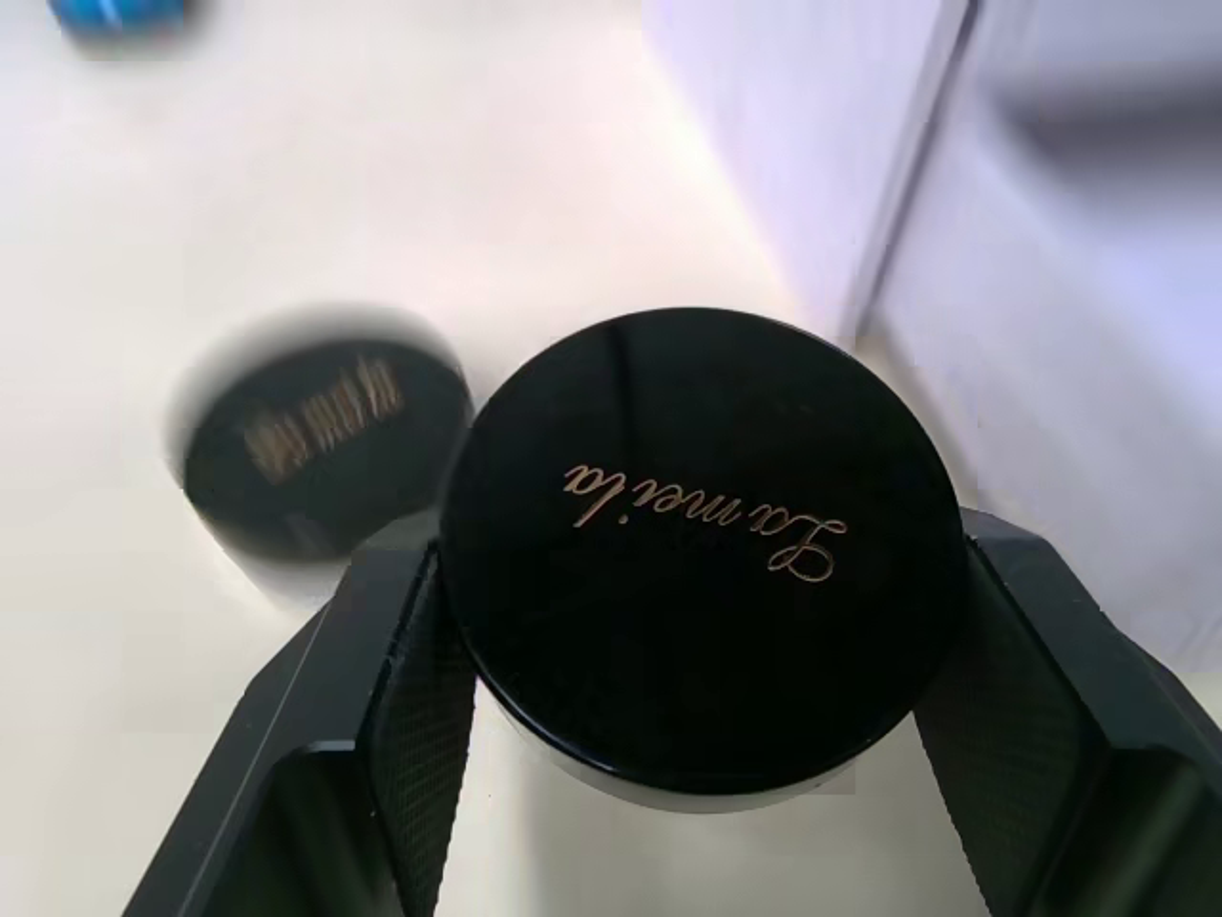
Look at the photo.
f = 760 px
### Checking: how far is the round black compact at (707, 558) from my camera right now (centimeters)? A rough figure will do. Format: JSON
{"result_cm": 7}

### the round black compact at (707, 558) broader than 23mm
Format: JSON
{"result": true}

